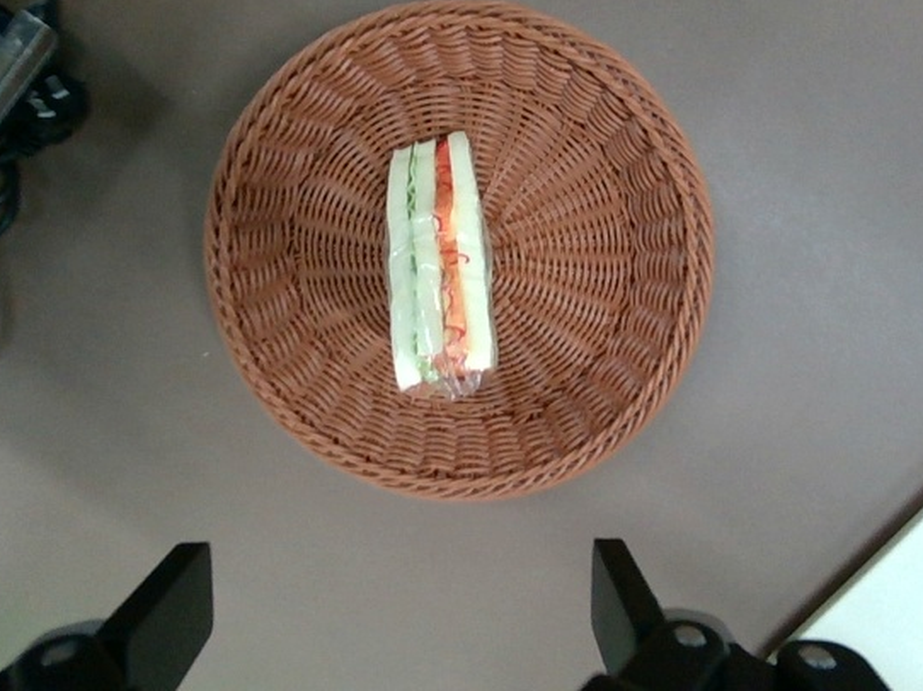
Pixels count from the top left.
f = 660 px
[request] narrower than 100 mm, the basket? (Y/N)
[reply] N
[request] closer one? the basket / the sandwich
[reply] The sandwich
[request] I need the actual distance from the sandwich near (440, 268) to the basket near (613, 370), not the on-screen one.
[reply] 146 mm
